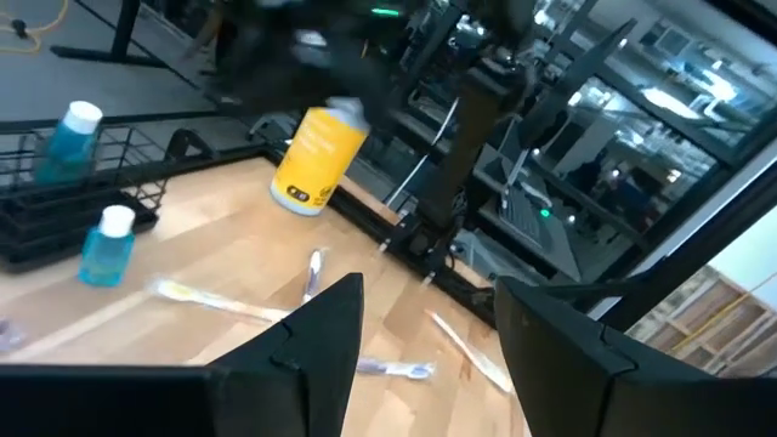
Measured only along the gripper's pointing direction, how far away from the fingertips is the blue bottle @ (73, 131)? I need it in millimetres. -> ~267 millimetres
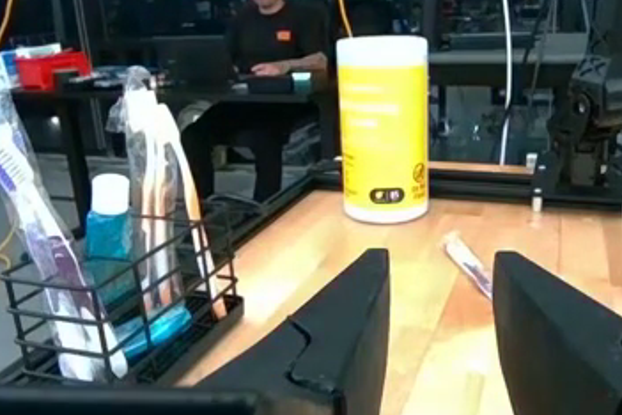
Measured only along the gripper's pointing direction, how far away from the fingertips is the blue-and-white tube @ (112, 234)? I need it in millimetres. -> ~249 millimetres
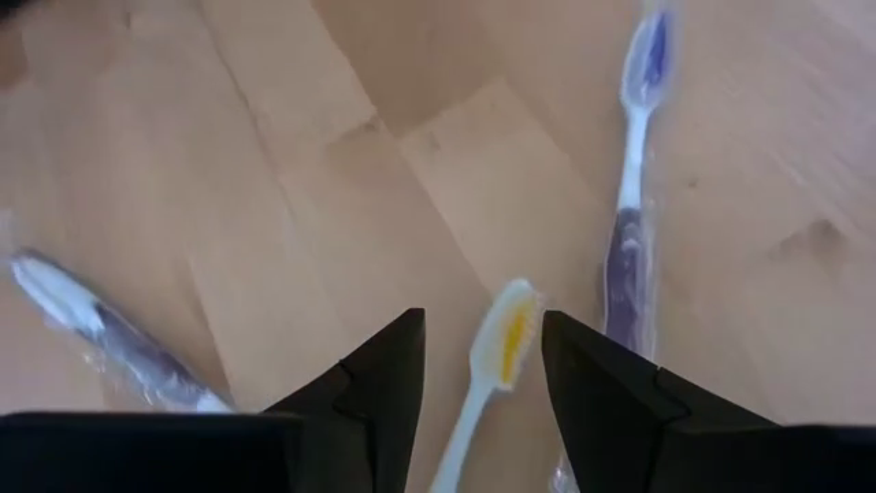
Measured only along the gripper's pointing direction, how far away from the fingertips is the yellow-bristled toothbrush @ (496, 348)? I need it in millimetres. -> ~19 millimetres
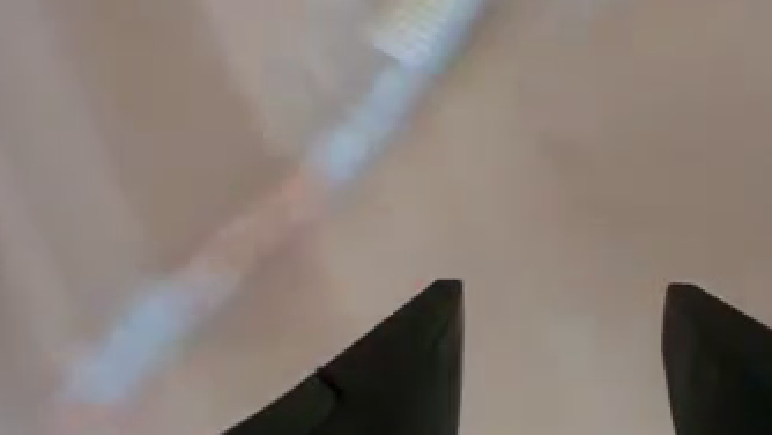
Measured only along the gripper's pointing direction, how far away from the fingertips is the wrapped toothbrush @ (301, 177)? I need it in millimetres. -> ~102 millimetres
